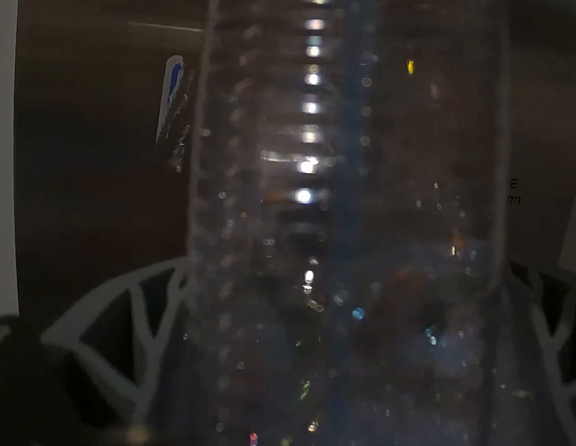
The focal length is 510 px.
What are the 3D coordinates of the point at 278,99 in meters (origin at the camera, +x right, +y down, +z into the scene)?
(-0.002, -0.021, 0.087)

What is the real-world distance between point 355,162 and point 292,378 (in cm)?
3.9

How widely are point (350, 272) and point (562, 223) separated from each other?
0.739ft

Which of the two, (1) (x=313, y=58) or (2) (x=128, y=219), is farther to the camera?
(2) (x=128, y=219)

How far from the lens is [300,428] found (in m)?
0.093

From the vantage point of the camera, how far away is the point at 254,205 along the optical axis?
0.091 meters

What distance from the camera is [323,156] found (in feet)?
0.281

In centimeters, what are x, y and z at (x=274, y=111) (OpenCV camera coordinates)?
(-0.3, -1.9, 8.8)

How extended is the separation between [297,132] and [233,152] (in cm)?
1.3

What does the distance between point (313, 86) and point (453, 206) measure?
1.29 inches

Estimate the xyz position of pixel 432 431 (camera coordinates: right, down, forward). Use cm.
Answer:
(2.5, 3.7, 9.1)

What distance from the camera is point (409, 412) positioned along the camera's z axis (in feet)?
0.298

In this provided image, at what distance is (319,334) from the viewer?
9.0cm

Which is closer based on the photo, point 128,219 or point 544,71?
point 544,71

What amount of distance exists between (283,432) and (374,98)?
0.060m

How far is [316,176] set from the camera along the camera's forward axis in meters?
0.087

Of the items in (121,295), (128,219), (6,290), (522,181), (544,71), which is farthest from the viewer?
(6,290)

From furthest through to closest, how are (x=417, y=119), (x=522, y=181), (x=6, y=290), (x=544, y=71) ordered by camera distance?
1. (x=6, y=290)
2. (x=522, y=181)
3. (x=544, y=71)
4. (x=417, y=119)

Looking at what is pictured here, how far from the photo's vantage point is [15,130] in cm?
26.1

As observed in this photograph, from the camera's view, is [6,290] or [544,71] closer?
[544,71]

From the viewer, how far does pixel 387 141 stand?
8.4 centimetres

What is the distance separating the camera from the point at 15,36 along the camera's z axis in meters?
0.243

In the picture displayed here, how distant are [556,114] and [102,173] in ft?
0.780
